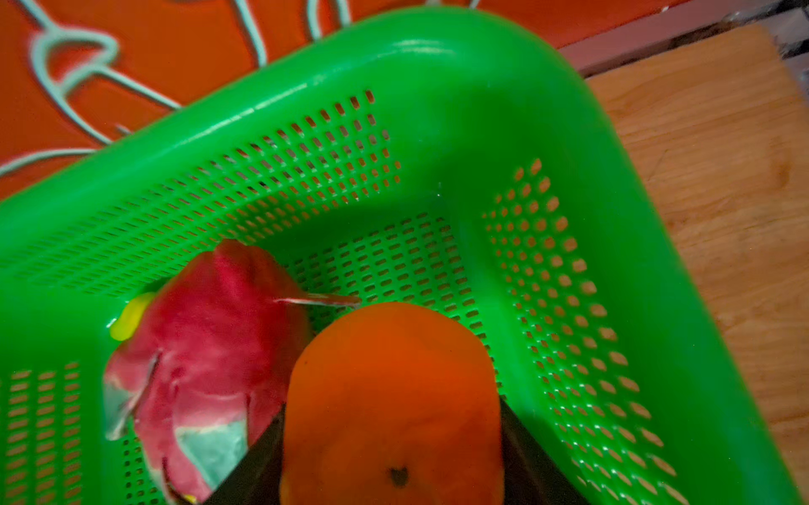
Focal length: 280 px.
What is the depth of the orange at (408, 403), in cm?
7.8
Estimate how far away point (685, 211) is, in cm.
15.9
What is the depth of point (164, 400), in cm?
11.4
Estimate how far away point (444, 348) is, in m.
0.082
